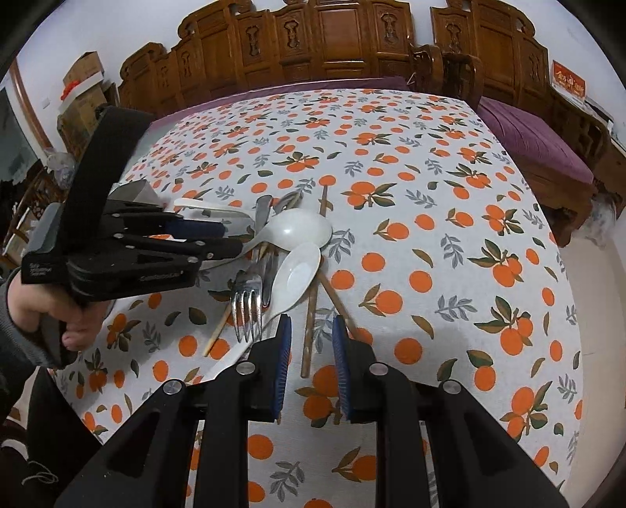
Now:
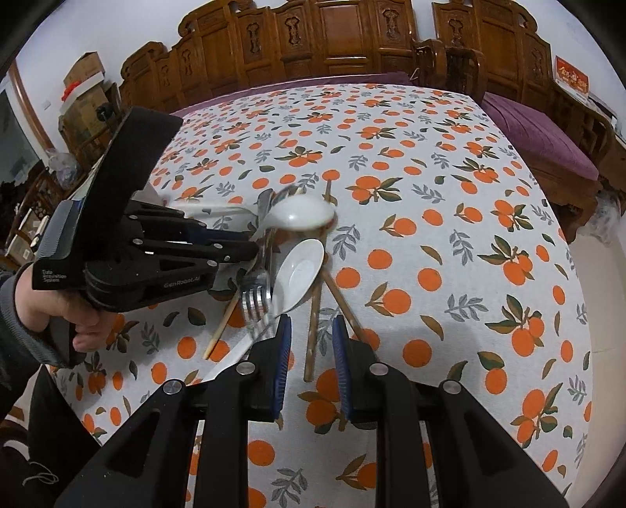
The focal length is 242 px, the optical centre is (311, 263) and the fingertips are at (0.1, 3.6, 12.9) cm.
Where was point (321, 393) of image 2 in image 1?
[317, 389]
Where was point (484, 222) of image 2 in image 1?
[474, 227]
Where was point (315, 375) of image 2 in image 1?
[312, 372]
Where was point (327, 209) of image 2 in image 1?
[323, 214]
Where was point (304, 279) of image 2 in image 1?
[301, 280]
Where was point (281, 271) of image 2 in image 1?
[279, 273]
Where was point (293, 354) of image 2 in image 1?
[291, 353]
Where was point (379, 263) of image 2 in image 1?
[372, 266]
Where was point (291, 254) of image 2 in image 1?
[289, 257]
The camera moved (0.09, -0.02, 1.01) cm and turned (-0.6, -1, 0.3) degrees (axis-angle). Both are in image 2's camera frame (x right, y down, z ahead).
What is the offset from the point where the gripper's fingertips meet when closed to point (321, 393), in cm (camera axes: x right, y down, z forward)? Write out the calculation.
Match in image 1: (317, 389)
Lens distortion: too large to triangulate
Estimated depth ≈ 14.7 cm
Right of the camera ≈ 0.6 cm
Down from the camera ≈ 8.8 cm
From the fingertips = (right, down, depth) − fingertips = (0.6, 8.8, 14.7) − (0.1, 3.6, 12.9) = (0.5, 5.2, 1.8) cm
Is that point where the fingertips would close? no
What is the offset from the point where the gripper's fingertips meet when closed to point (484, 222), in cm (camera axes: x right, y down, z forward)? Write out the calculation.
Match in image 1: (474, 227)
Lens distortion: too large to triangulate
Estimated depth ≈ 19.7 cm
Right of the camera ≈ 17.6 cm
Down from the camera ≈ -4.2 cm
From the fingertips = (right, down, depth) − fingertips = (17.6, -4.2, 19.7) − (0.1, 3.6, 12.9) = (17.5, -7.8, 6.8) cm
Is that point where the fingertips would close? no
